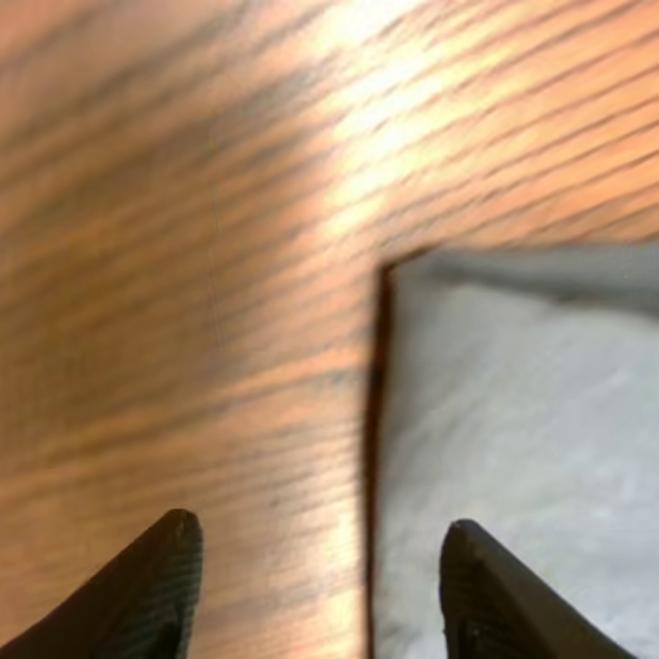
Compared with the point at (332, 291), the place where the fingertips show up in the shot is lower.
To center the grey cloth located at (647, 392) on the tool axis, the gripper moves 10.1 centimetres right and 2.7 centimetres down.
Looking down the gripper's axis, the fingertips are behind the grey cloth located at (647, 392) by 8.8 centimetres.
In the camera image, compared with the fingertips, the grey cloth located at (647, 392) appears higher.
